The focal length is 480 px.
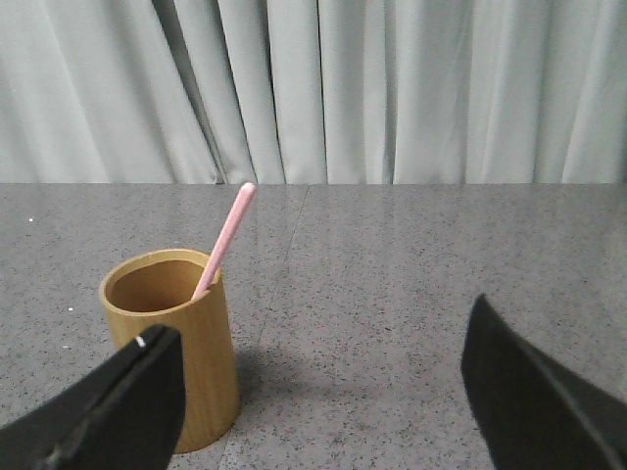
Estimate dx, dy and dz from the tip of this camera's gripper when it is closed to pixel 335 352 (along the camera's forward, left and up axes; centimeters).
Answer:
(33.1, -2.0, -8.7)

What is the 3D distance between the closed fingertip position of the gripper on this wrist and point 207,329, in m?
0.228

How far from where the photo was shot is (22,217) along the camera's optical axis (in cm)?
74.4

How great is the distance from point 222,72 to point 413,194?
34.6 cm

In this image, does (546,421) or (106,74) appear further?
(106,74)

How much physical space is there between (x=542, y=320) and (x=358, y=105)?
1.371 feet

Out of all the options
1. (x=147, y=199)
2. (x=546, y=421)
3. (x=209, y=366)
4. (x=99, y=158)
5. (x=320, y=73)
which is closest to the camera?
(x=546, y=421)

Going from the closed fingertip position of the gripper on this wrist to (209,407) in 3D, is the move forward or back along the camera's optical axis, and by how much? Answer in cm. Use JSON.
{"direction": "forward", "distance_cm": 23.6}

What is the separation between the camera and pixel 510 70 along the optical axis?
67.7 cm

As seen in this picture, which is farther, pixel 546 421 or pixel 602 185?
pixel 602 185

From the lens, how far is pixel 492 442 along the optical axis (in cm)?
10.0

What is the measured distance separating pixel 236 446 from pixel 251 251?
0.947ft

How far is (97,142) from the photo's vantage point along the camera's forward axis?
0.819 metres

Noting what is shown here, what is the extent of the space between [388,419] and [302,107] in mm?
498

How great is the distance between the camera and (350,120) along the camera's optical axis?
2.467 ft

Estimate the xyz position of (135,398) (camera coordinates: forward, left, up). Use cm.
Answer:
(9.1, 3.3, -3.2)

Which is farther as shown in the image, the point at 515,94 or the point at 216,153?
the point at 216,153

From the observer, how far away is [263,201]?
755mm

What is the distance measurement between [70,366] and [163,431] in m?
0.406

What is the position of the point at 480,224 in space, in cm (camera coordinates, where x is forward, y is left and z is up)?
(65.2, -22.9, -0.1)

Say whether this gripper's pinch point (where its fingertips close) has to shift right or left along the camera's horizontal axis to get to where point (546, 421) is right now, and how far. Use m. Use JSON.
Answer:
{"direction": "right", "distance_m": 0.035}

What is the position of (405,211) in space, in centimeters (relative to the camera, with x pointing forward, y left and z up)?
(69.9, -13.7, 1.8)

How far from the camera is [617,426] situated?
69mm

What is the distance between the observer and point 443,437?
0.362m

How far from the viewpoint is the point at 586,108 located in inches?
27.20

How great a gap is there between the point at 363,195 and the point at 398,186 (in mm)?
65

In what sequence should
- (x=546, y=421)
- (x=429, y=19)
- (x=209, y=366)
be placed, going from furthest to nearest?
(x=429, y=19) → (x=209, y=366) → (x=546, y=421)
